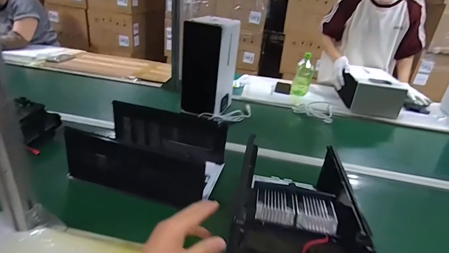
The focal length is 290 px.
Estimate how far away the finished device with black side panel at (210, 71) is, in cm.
105.9
